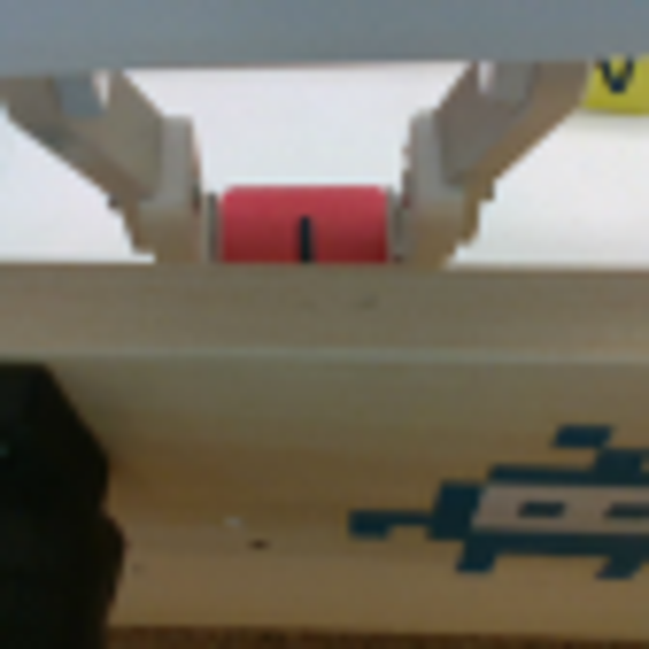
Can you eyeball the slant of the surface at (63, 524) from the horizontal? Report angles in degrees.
44

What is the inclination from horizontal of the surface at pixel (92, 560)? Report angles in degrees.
69

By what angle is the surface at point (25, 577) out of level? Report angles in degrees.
12

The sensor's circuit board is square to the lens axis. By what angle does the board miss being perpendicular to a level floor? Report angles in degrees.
58

